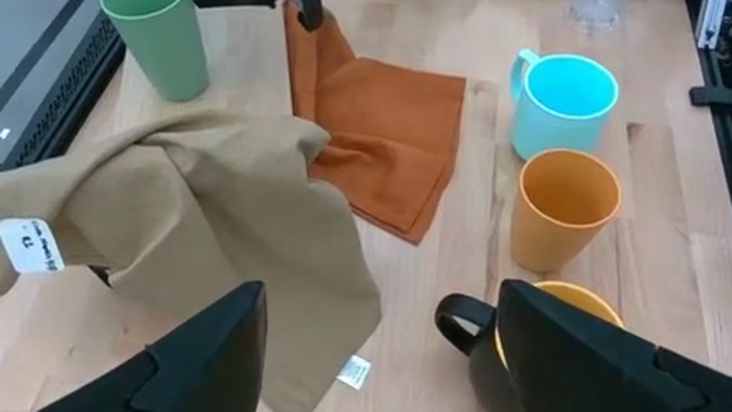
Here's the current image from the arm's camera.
| depth at point (33, 338) | 0.48 metres |
| point (144, 45) range from camera | 0.51 metres |
| point (20, 58) depth from viewpoint | 2.03 metres |
